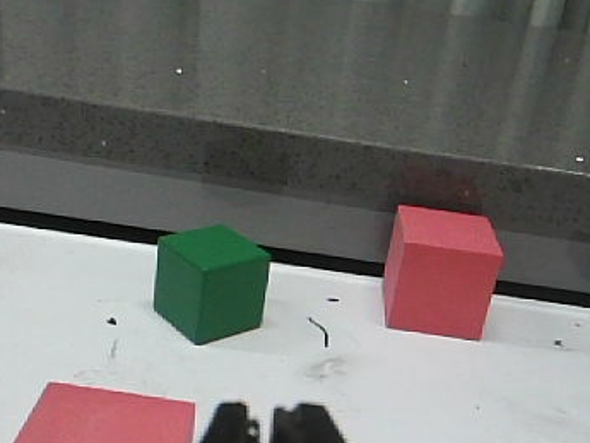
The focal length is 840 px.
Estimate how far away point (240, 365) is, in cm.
46.8
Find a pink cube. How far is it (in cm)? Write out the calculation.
Position in the image: (442, 271)
Edges: (434, 333), (451, 213)
Size in the image = sqrt((451 - 434)**2 + (333 - 213)**2) = 121 px
True size ~ 7.9 cm
Distance from the camera = focal length * true size / size in the image = 840 * 7.9 / 121 = 54.8 cm
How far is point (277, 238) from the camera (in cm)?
59.1
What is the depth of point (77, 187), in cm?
58.4
